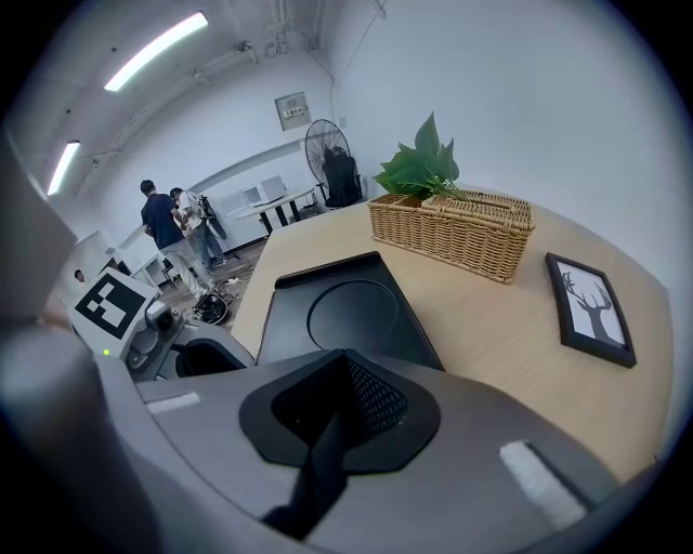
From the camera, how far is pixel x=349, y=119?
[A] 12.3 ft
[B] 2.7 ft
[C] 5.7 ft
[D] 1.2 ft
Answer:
C
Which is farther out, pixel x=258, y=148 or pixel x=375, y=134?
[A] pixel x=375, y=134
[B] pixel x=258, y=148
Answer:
B
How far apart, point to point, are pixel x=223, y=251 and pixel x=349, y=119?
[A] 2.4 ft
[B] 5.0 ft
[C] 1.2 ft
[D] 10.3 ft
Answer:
D
